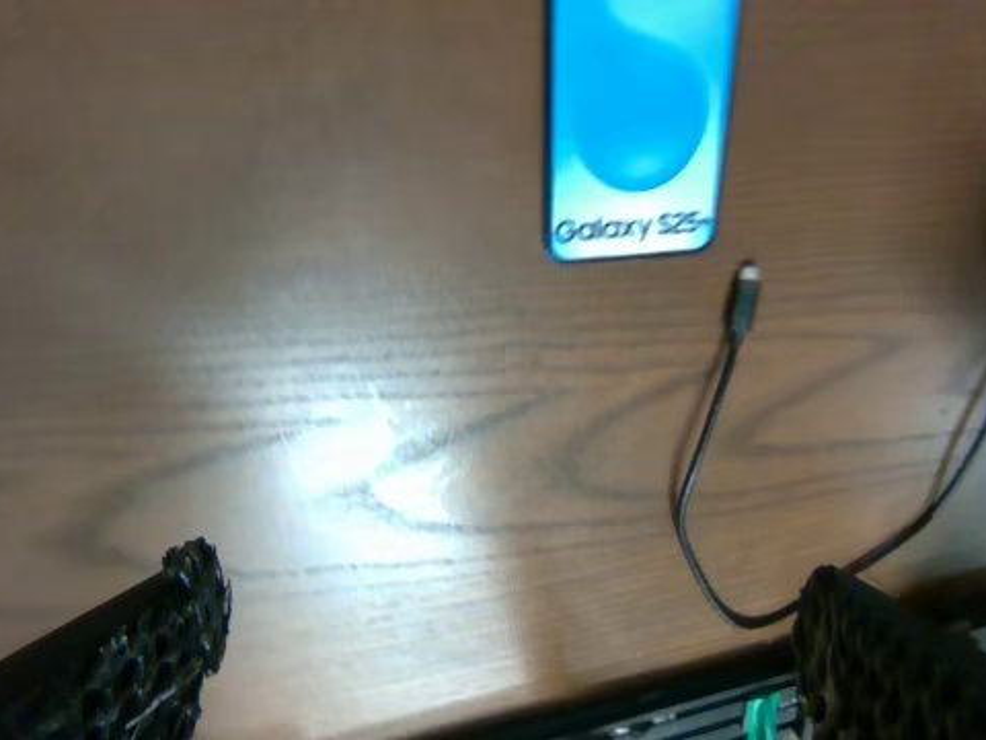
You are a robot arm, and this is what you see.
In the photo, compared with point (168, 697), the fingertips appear higher.
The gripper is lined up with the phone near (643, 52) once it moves 4.9 cm right and 7.0 cm up.
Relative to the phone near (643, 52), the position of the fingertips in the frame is lower.
